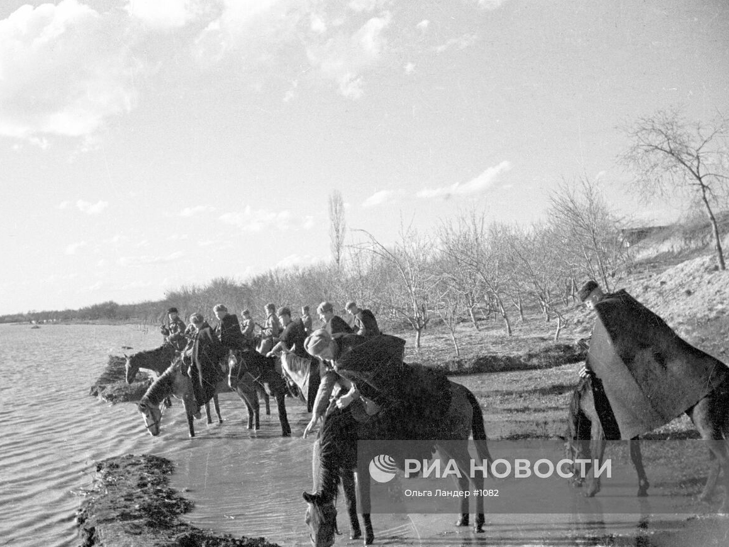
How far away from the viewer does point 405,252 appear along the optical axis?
24819mm

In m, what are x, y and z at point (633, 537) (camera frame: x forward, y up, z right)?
(4.63, -2.11, 2.16)

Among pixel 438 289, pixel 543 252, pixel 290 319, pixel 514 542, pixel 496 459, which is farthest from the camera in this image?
pixel 543 252

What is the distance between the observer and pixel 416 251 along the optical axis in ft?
84.4

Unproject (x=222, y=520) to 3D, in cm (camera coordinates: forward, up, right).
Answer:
(598, -258, -148)

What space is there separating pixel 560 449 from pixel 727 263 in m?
12.9

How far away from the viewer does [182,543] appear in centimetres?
497

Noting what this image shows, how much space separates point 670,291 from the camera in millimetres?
17598

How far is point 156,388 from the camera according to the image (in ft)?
33.3

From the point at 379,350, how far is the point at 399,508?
5.89ft

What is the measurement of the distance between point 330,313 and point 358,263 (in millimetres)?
18930

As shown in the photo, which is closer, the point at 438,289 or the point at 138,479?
the point at 138,479

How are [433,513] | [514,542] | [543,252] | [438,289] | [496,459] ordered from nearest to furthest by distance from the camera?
[514,542] < [433,513] < [496,459] < [438,289] < [543,252]

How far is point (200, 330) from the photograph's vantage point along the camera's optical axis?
1070cm

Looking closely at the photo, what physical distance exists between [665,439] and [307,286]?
3201cm

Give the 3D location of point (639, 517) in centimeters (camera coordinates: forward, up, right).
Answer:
(499, -210, 238)

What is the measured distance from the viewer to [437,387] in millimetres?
5320

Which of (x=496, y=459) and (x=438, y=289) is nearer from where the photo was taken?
(x=496, y=459)

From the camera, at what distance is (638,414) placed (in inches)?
212

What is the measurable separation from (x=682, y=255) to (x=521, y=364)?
1612 centimetres

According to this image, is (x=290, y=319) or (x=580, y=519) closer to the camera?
(x=580, y=519)

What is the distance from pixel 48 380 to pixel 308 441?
1718cm

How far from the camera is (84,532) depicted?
5647 millimetres
